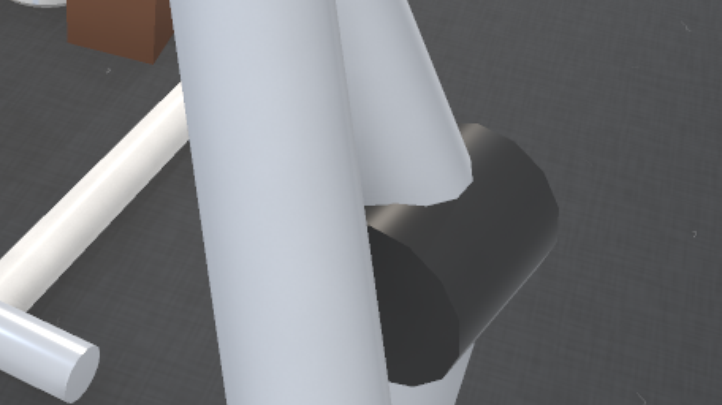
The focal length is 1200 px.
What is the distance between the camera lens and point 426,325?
1.110 ft

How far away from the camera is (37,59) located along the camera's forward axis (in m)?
0.680

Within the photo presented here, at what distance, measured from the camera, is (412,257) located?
1.075 ft

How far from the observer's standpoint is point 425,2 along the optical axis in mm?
785

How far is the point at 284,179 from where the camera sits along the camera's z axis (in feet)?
0.975

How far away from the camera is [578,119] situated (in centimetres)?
71.3
